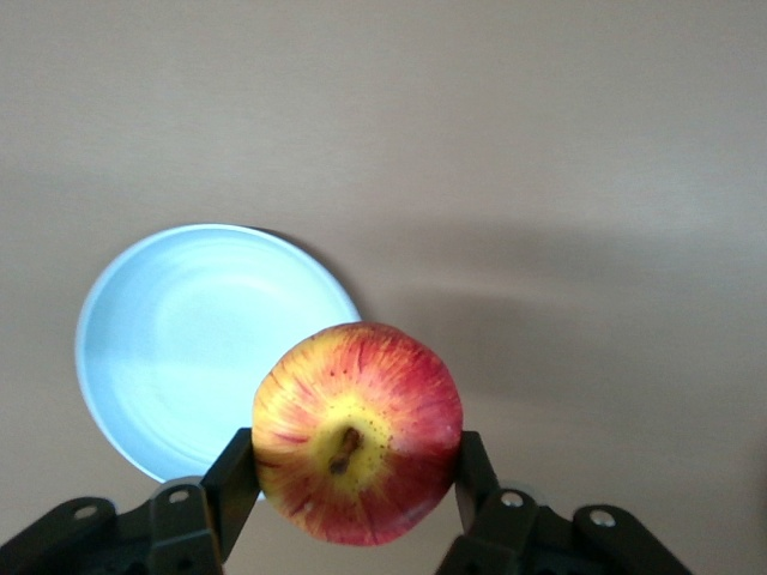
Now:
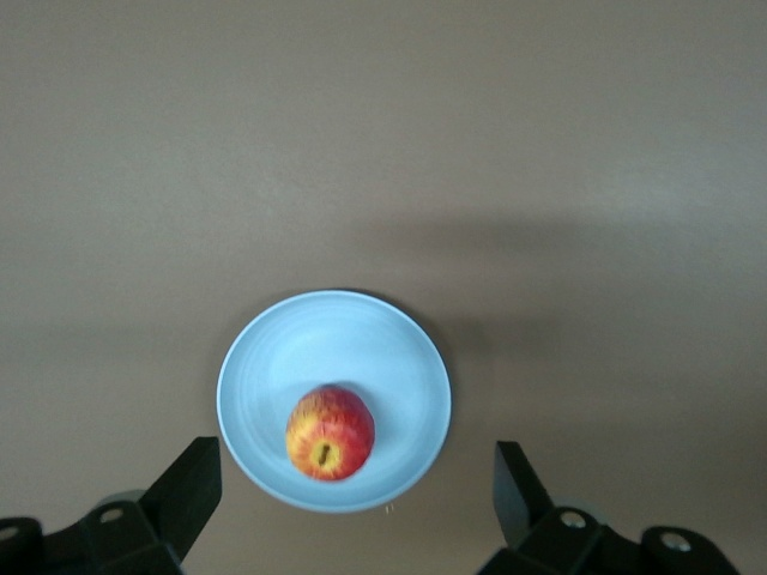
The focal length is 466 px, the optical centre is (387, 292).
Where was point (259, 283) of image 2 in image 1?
[151, 207]
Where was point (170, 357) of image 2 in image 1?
[37, 287]
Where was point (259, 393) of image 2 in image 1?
[139, 343]
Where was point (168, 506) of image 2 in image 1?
on the gripper
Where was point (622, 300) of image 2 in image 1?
[602, 281]
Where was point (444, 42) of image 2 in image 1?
out of view
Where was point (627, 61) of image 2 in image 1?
out of view
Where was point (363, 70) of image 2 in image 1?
out of view
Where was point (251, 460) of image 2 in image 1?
[121, 424]
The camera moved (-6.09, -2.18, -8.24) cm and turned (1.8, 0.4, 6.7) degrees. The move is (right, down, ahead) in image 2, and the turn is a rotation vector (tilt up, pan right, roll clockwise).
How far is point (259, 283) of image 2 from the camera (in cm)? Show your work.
Same point in image 1: (151, 207)
Lens distortion: small
Corrected for the turn = (151, 207) rotated by (-1.8, -0.4, -6.7) degrees = (140, 250)
Disparity in x = 140 - 259 = -119 px
Pixels from centre = 140 - 387 = -247 px
Depth = (focal length * move right - pixels from centre * move ahead) / disparity = (466 * (-6.09) - (-247) * (-8.24)) / (-119) = (-2837.94 - 2035.28) / (-119) = -4873.22 / (-119) = 41.0 cm
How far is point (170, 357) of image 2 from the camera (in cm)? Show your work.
Same point in image 1: (37, 287)
Lens distortion: small
Corrected for the turn = (37, 287) rotated by (-1.8, -0.4, -6.7) degrees = (34, 343)
Disparity in x = 34 - 170 = -136 px
Pixels from centre = 34 - 387 = -353 px
Depth = (focal length * move right - pixels from centre * move ahead) / disparity = (466 * (-6.09) - (-353) * (-8.24)) / (-136) = (-2837.94 - 2908.72) / (-136) = -5746.66 / (-136) = 42.3 cm
